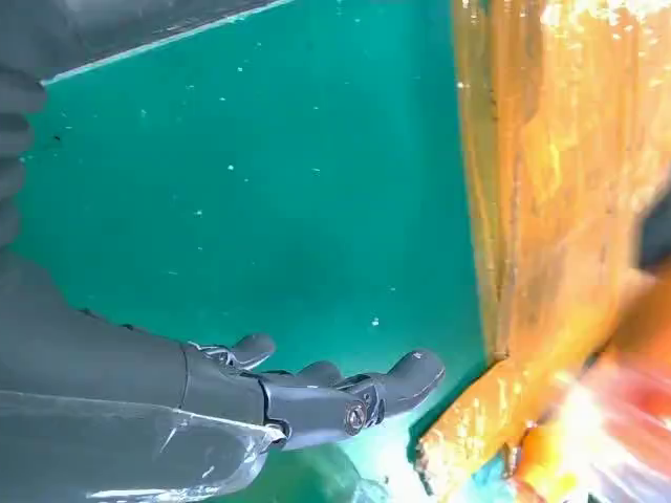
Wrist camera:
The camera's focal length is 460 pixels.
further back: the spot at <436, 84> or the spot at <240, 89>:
the spot at <436, 84>
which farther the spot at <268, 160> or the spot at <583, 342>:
the spot at <583, 342>
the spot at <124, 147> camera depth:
18.4 cm
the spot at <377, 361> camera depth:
33.1 cm
